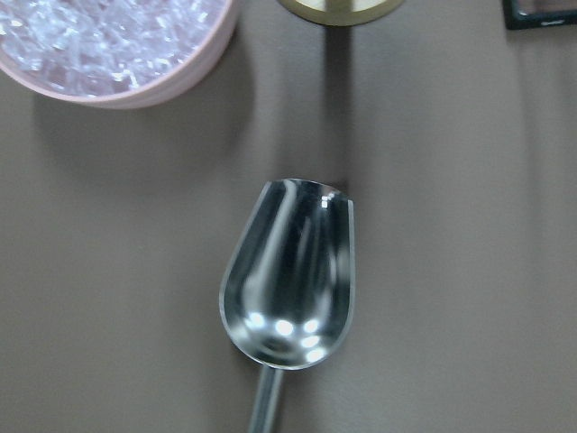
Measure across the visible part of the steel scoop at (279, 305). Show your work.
Actual span: about 10.1 cm
Opposite edges: (219, 305), (352, 305)
Span in the image = 352 - 219 = 133 px
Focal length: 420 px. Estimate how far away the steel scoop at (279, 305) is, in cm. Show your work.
Distance from the camera = focal length * actual span / span in the image = 420 * 10.1 / 133 = 31.9 cm
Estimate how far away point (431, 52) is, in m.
0.354
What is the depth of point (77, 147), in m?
0.370
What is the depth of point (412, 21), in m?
0.357
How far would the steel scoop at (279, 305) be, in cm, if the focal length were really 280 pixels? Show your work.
Distance from the camera = focal length * actual span / span in the image = 280 * 10.1 / 133 = 21.3 cm
